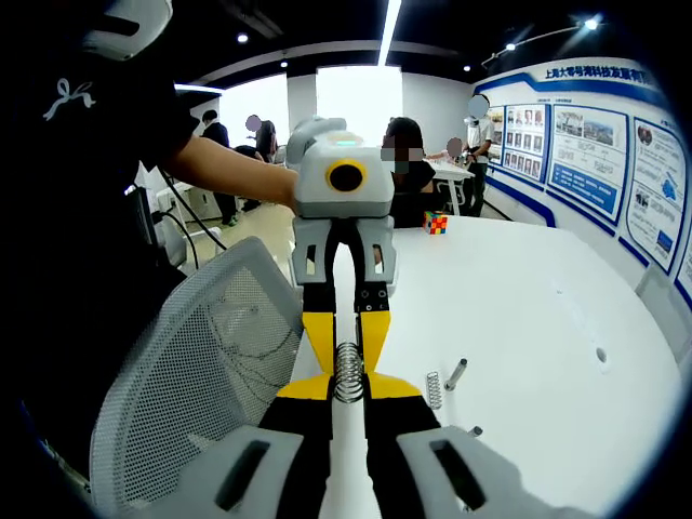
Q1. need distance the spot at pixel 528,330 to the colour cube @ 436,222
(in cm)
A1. 41.7 centimetres

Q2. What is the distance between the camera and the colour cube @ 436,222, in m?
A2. 0.641 metres

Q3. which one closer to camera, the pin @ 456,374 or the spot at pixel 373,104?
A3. The pin @ 456,374

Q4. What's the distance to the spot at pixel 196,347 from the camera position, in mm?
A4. 217 millimetres

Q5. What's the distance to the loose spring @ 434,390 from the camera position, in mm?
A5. 253 millimetres

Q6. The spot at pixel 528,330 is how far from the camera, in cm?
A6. 31.7 centimetres

